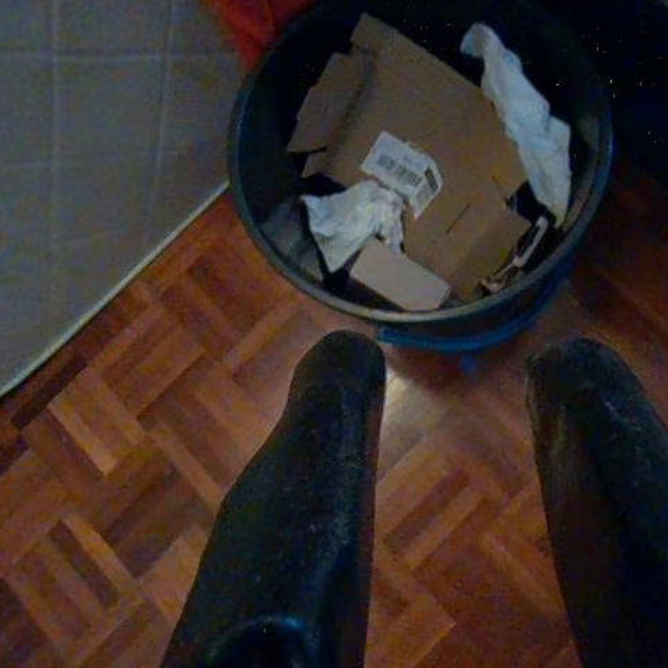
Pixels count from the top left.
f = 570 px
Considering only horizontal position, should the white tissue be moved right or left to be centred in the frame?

left

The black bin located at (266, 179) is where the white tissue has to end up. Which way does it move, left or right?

left

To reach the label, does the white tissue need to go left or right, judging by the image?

left

